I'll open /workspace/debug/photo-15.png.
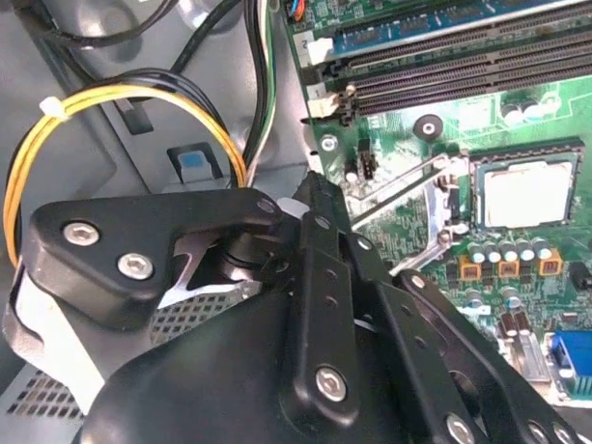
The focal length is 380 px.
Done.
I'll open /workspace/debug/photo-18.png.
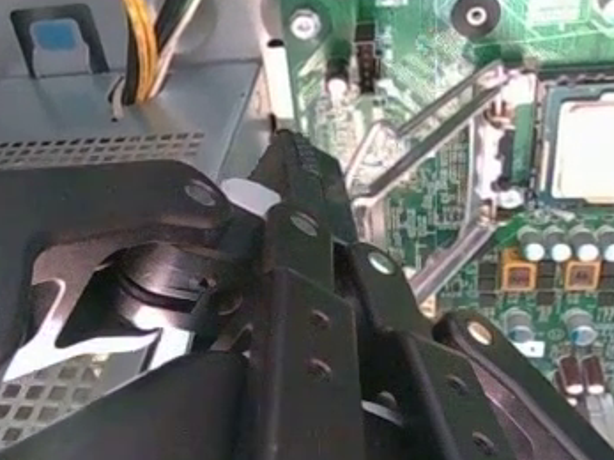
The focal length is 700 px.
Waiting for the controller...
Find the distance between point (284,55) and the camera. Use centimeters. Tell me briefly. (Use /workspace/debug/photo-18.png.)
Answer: The depth of point (284,55) is 20.2 cm.
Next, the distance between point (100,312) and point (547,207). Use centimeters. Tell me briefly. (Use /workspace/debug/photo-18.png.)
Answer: Measured point to point, point (100,312) and point (547,207) are 14.4 cm apart.
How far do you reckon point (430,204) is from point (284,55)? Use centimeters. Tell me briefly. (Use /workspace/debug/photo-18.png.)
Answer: In the real scene, point (430,204) and point (284,55) are separated by 6.3 cm, point to point.
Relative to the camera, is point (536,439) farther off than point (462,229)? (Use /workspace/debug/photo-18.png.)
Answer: No.
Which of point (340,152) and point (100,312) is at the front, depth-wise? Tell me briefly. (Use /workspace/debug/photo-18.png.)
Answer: Of point (340,152) and point (100,312), the one in front from the camera's view is point (100,312).
